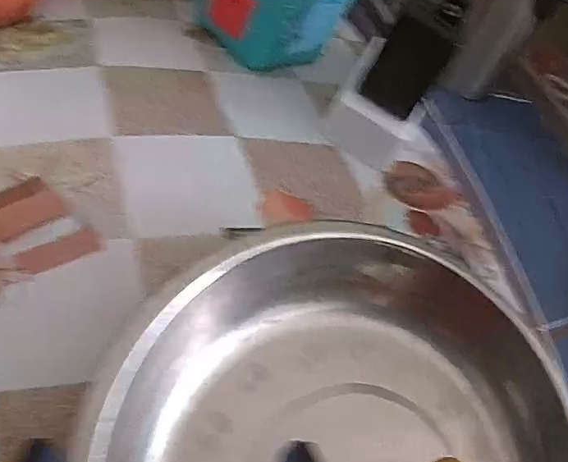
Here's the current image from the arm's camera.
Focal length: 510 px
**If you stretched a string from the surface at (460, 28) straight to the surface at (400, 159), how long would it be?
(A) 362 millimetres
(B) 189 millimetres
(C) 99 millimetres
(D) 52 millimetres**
(C) 99 millimetres

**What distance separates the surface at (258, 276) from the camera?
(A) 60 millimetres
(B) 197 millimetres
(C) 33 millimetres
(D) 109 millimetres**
(B) 197 millimetres

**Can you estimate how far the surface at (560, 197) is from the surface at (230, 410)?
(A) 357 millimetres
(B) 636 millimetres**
(A) 357 millimetres

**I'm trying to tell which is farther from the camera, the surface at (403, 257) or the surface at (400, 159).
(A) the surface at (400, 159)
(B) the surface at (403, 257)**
(A) the surface at (400, 159)

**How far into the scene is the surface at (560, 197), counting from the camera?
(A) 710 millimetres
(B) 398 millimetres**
(B) 398 millimetres

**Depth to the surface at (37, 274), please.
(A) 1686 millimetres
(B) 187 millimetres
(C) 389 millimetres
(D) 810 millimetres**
(B) 187 millimetres

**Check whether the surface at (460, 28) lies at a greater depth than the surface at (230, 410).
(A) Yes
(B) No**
(A) Yes

